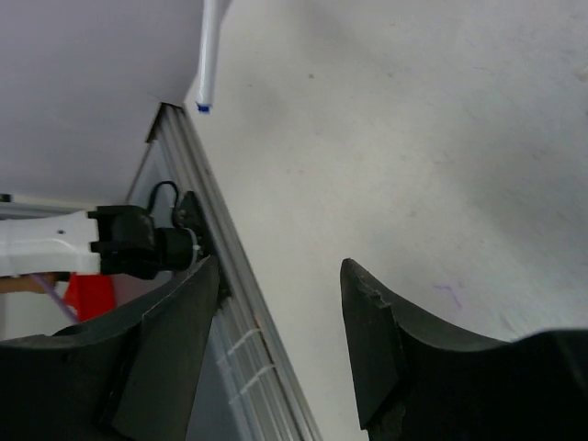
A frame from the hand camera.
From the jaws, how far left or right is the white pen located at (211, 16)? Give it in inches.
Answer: It comes to 1.4 inches left.
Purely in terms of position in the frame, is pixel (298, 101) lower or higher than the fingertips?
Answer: Pixel (298, 101) is higher in the frame.
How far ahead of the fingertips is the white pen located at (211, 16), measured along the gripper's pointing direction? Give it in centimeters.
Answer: Something like 11.6 centimeters.
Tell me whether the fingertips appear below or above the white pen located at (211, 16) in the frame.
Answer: In the frame, the fingertips are below the white pen located at (211, 16).
